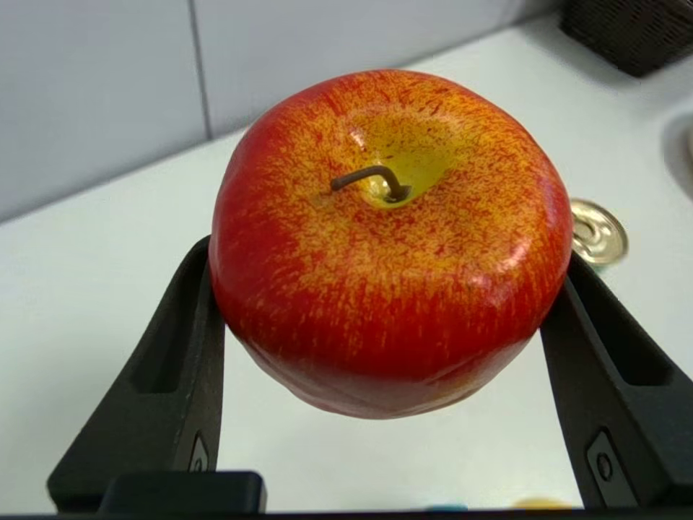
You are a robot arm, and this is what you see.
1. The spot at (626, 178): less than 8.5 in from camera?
nope
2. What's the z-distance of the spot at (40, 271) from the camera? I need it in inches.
13.5 in
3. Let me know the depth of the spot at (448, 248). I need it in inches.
3.0 in
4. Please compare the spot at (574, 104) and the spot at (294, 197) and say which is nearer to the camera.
the spot at (294, 197)
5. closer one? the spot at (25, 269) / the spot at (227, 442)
the spot at (227, 442)
